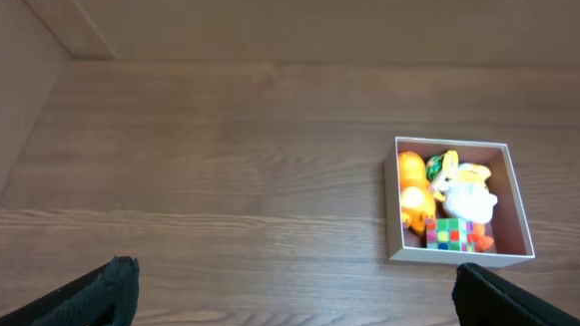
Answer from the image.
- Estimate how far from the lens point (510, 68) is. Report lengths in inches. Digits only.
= 28.9
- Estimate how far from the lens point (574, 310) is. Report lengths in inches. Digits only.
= 19.8
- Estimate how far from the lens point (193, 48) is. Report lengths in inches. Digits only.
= 29.1
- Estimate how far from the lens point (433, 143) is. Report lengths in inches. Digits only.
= 22.0
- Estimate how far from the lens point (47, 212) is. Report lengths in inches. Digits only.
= 23.9
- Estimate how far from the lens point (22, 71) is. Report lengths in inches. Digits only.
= 26.1
